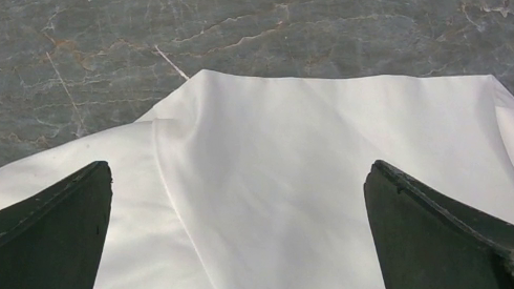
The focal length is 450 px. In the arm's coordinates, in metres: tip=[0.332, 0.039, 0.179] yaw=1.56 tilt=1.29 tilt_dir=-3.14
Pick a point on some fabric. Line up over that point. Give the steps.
Fabric: pixel (239, 271)
Where the gripper would land: (250, 237)
Error right in the picture ≈ -0.007 m
Error up in the picture ≈ -0.021 m
Picture right, in the arm's axes = (cos(yaw), sin(yaw)) = (cos(1.56), sin(1.56)) = (0.011, 1.000)
Picture up, in the arm's axes = (-sin(yaw), cos(yaw)) = (-1.000, 0.011)
Move = error right · picture right + error up · picture up = -0.007 · (0.011, 1.000) + (-0.021) · (-1.000, 0.011) = (0.021, -0.007) m
Goal = tip + move = (0.332, 0.039) + (0.021, -0.007) = (0.353, 0.032) m
Length of the move = √(0.021² + (-0.007)²) = 0.022 m
Lined up already (within 0.02 m)? 0.022 ≥ 0.02, so no
